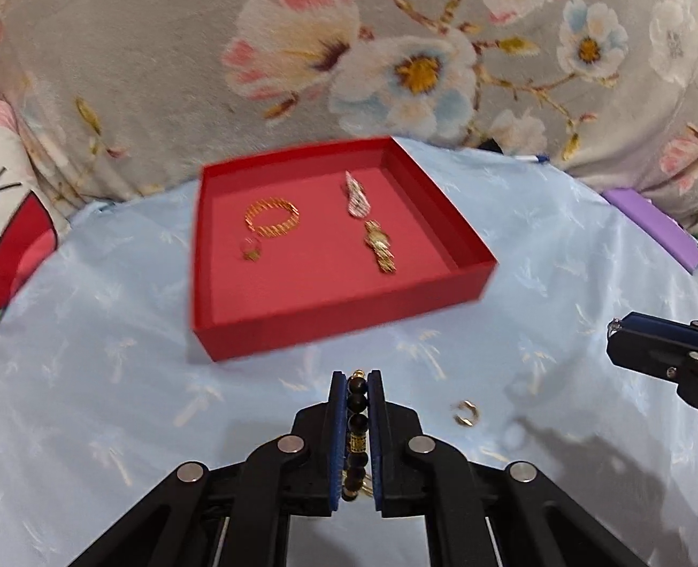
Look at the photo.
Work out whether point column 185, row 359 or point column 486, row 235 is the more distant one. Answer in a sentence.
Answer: That's point column 486, row 235.
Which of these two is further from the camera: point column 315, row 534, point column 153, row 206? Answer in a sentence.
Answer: Point column 153, row 206 lies farther out.
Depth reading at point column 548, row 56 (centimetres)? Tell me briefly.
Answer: Depth: 35.2 cm.
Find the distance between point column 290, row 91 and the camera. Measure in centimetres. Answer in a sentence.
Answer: Its depth is about 38.9 cm.
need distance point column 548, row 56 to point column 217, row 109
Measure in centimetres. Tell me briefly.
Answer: About 50.7 cm.
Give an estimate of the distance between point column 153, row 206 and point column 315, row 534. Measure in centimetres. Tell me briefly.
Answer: Close to 43.9 cm.
